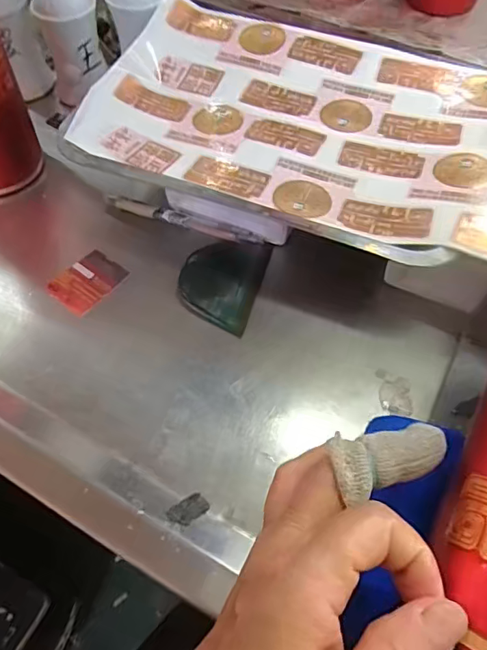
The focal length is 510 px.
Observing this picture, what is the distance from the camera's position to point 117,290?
14.88 inches

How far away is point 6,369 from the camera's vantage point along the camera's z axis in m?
0.347

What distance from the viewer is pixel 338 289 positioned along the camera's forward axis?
1.238 ft

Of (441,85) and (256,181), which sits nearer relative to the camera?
(256,181)

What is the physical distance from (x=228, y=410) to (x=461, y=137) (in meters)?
0.264

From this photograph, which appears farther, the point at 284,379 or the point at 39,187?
the point at 39,187

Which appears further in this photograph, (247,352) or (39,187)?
(39,187)

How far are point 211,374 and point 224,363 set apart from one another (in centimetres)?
1.2

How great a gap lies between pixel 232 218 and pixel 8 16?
0.930 feet

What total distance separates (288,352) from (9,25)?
0.391 m

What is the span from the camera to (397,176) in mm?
362

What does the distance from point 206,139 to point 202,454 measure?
0.790ft

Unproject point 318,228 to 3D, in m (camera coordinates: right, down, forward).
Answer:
(0.048, -0.061, 0.323)

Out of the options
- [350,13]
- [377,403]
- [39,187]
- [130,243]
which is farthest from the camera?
[350,13]

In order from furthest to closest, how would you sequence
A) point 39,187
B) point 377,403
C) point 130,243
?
1. point 39,187
2. point 130,243
3. point 377,403

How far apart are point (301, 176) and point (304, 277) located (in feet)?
0.243

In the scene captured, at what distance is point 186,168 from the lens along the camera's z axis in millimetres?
378

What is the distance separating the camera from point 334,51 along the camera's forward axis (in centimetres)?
43.0

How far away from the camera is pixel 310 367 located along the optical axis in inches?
13.52

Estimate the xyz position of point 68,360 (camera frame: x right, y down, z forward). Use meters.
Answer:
(-0.121, 0.025, 0.351)

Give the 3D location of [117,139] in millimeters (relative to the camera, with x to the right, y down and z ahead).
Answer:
(-97, -143, 390)

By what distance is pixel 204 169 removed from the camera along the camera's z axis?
37.7 centimetres

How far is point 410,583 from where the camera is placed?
186mm
